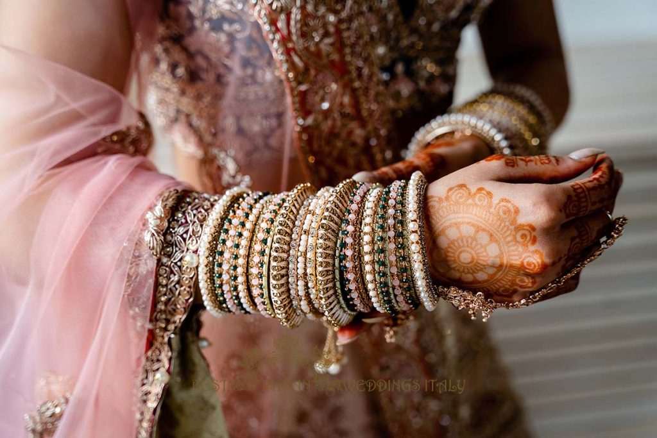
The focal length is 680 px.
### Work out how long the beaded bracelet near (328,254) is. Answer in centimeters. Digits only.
6.7

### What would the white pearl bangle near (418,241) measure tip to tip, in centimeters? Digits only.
6.4

